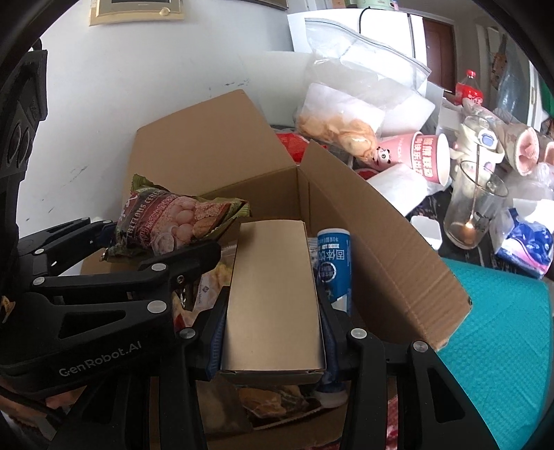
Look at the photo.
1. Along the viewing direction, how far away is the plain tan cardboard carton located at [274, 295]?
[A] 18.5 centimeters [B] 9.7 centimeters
[B] 9.7 centimeters
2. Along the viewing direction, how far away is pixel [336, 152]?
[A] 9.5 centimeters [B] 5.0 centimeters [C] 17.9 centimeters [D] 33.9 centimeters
[D] 33.9 centimeters
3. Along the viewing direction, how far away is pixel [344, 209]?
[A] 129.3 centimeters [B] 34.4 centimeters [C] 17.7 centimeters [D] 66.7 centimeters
[C] 17.7 centimeters
